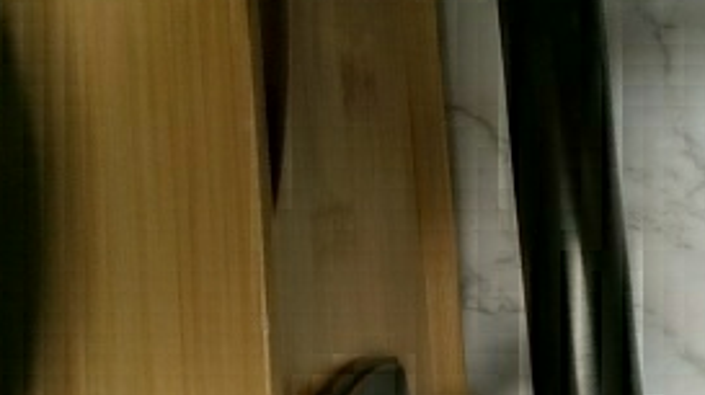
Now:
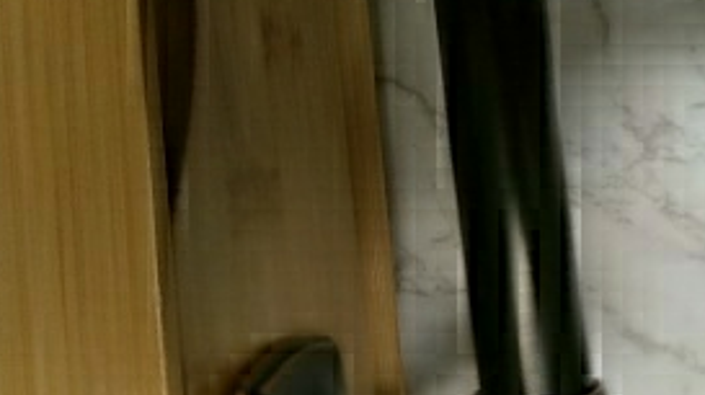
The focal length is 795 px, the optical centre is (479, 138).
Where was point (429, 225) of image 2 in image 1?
[493, 246]
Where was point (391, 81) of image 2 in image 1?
[458, 107]
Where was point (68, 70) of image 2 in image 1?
[191, 111]
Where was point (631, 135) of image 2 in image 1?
[692, 162]
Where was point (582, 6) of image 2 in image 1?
[644, 37]
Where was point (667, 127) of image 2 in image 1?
out of view
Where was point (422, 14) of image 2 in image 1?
[489, 43]
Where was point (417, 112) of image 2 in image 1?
[483, 137]
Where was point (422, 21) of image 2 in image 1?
[489, 51]
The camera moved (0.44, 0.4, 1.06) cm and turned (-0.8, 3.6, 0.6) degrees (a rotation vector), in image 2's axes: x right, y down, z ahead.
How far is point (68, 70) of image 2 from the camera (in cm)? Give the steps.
In image 1: (191, 111)
Lens distortion: small
Corrected for the turn = (191, 111) rotated by (0.8, -3.6, -0.6) degrees = (133, 102)
Shift in x = 133 - 68 = 65 px
Pixels from centre = 133 - 479 = -346 px
Depth = (focal length * move right - pixels from centre * move ahead) / shift = (795 * 0.44 - (-346) * 1.06) / 65 = (349.8 - (-366.76)) / 65 = 716.56 / 65 = 11.0 cm
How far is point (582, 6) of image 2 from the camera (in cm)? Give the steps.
In image 1: (644, 37)
Lens distortion: small
Corrected for the turn = (644, 37) rotated by (0.8, -3.6, -0.6) degrees = (592, 25)
Shift in y = 25 - 6 = 19 px
Pixels from centre = 25 - 138 = -113 px
Depth = (focal length * move down - pixels from centre * move ahead) / shift = (795 * 0.4 - (-113) * 1.06) / 19 = (318 - (-119.78)) / 19 = 437.78 / 19 = 23.0 cm
